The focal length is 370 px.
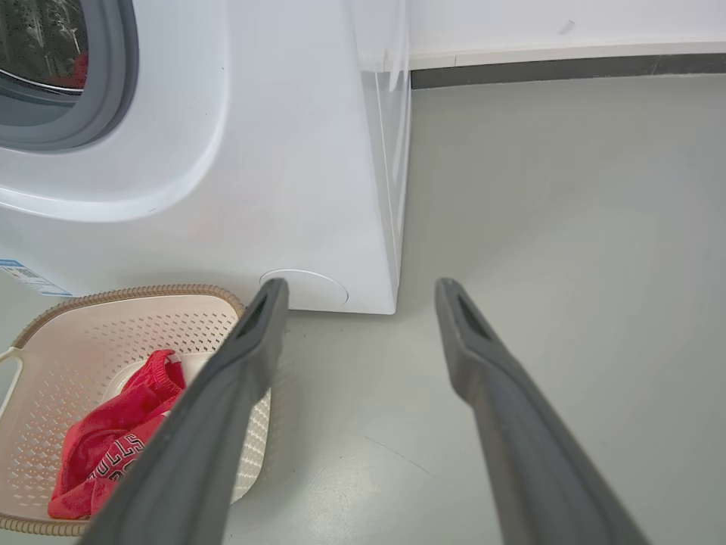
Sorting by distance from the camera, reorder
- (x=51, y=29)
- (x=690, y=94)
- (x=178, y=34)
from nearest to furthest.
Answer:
(x=178, y=34), (x=51, y=29), (x=690, y=94)

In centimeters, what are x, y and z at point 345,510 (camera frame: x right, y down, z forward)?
(-2.0, 27.2, 42.3)

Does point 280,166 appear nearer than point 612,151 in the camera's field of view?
Yes

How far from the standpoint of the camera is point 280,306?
100 millimetres

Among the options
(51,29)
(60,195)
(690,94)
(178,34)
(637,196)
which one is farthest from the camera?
(690,94)

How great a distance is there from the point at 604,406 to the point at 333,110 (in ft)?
1.480

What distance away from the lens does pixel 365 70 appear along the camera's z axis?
0.800 ft

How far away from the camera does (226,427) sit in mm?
69

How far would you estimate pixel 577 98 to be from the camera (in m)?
0.751

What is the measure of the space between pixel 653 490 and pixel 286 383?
442 millimetres

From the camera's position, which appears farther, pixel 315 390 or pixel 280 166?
pixel 315 390

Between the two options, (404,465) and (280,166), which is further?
(404,465)

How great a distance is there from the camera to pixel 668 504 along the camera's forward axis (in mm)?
381

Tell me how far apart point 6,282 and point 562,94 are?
1174 mm

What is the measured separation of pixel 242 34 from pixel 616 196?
24.45 inches

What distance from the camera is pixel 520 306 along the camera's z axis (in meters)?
0.525

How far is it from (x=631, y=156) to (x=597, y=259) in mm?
243

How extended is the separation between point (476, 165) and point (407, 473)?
1.734 ft

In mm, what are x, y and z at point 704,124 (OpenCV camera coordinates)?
(622, -269, 659)

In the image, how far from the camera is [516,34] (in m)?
0.729

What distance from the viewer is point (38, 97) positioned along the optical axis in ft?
1.227

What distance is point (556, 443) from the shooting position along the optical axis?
6.5 centimetres

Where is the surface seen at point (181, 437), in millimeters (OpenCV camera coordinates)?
(-32, 29, 64)
